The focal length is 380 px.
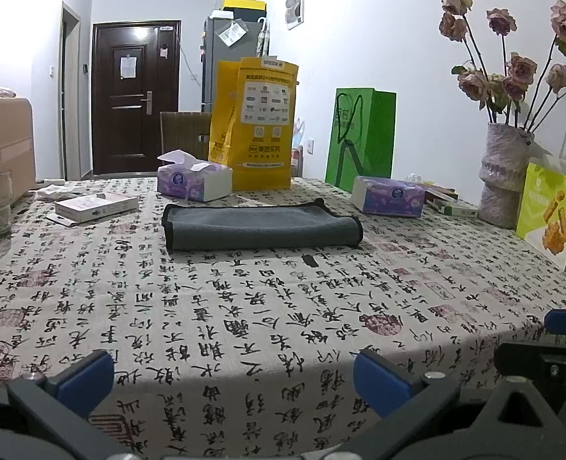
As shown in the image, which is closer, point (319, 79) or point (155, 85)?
point (319, 79)

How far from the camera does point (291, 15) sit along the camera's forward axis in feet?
8.233

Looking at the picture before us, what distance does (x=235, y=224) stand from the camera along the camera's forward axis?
0.577 metres

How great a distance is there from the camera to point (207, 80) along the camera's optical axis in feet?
10.672

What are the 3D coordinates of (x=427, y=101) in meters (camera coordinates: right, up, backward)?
(0.530, 0.470, -1.242)

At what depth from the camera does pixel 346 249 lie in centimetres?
56.3

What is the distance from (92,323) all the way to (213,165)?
1.636 feet

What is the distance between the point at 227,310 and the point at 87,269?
0.195 metres

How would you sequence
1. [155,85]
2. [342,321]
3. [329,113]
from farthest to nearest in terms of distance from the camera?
1. [155,85]
2. [329,113]
3. [342,321]

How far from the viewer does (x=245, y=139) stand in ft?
2.684

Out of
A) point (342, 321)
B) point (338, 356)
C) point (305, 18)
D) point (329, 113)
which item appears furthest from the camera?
point (305, 18)

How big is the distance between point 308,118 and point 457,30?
5.519 ft

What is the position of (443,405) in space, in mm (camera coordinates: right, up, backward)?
(39, -40, -76)

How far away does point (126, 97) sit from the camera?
448.7cm

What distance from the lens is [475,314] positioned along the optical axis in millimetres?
397

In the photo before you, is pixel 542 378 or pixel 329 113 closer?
pixel 542 378

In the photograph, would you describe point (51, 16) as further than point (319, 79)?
Yes

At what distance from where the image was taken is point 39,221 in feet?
1.875

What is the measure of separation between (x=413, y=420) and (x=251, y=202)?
2.360 feet

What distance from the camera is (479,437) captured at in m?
0.059

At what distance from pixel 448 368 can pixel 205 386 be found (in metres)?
0.241

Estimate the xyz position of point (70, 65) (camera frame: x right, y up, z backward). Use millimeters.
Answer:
(-2420, 2020, -3624)

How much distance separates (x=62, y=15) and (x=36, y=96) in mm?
1274
